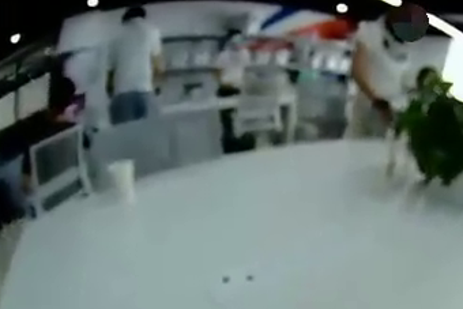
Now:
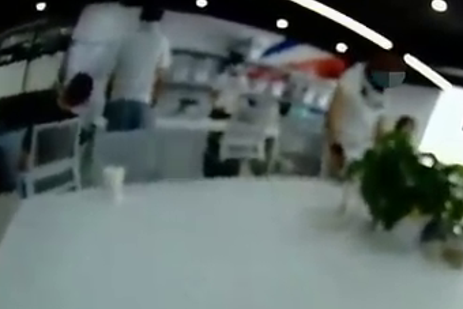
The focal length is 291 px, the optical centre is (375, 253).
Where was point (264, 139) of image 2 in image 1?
[279, 108]
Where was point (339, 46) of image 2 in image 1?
[340, 7]
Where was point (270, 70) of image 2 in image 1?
[271, 40]
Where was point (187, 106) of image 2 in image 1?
[191, 90]
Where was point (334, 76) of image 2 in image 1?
[339, 37]
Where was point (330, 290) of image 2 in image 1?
[404, 266]
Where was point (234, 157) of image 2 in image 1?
[250, 130]
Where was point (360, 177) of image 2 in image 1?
[407, 132]
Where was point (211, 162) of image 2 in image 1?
[227, 139]
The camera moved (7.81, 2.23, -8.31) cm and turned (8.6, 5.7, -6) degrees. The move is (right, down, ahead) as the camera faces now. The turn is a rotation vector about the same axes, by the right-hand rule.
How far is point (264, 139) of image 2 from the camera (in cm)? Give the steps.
In image 1: (279, 108)
Lens distortion: too large to triangulate
Estimated depth ≈ 260.6 cm
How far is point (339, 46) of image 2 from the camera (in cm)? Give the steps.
In image 1: (340, 7)
Lens distortion: too large to triangulate
Estimated depth ≈ 454.2 cm
